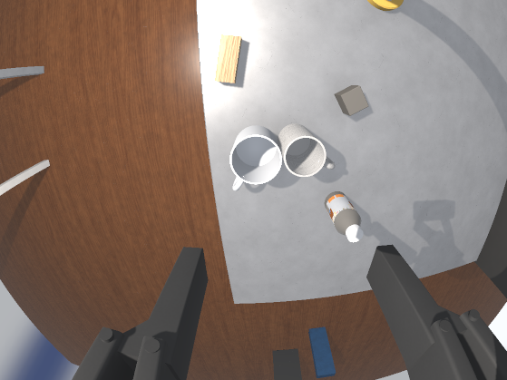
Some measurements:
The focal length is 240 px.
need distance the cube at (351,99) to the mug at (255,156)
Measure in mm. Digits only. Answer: 209
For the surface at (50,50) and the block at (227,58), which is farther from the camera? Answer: surface at (50,50)
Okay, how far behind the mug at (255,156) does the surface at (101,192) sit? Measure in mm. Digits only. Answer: 1079
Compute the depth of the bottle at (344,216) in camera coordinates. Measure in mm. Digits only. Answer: 420
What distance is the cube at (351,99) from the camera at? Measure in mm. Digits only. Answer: 382
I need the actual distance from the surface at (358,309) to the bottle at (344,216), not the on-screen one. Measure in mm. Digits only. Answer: 2151
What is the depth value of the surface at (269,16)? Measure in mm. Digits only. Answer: 359
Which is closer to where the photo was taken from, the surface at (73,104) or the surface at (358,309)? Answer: surface at (73,104)
